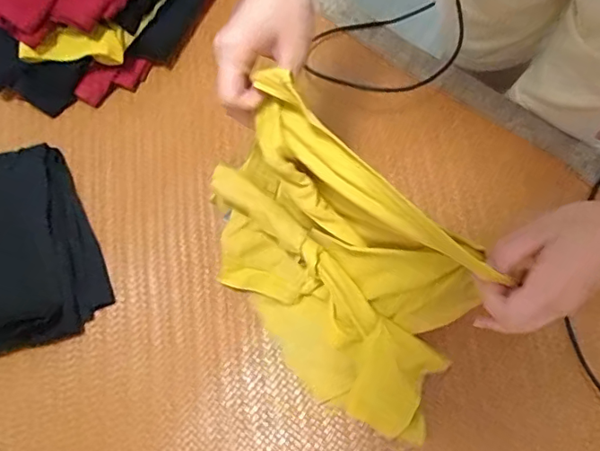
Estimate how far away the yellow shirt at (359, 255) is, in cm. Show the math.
Opposite edges: (258, 70), (418, 444)
Actual span ≈ 37.7 cm
Span in the image = √((418 - 258)² + (444 - 70)²) = 407 px
Focal length ≈ 500 px
Depth = focal length · actual span / span in the image = 500 · 37.7 / 407 = 46.3 cm
